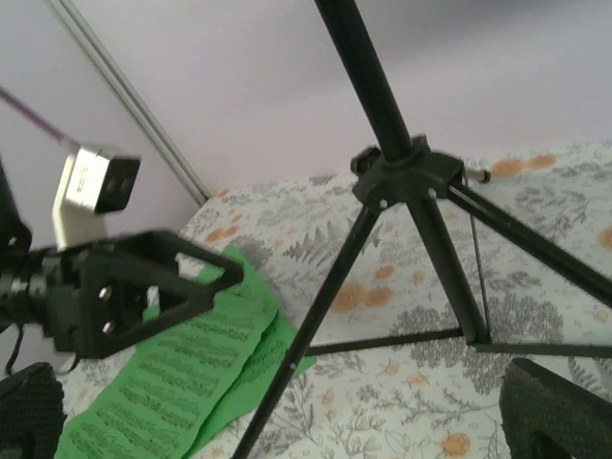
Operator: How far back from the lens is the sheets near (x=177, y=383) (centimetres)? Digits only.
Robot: 54.9
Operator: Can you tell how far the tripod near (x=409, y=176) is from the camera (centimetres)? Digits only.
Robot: 27.4
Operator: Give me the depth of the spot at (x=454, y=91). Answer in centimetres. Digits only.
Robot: 57.5
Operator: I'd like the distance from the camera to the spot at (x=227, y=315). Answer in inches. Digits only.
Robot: 23.6
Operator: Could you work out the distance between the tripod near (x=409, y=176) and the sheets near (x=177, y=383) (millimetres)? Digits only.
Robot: 422
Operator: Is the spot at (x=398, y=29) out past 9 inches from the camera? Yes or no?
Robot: yes
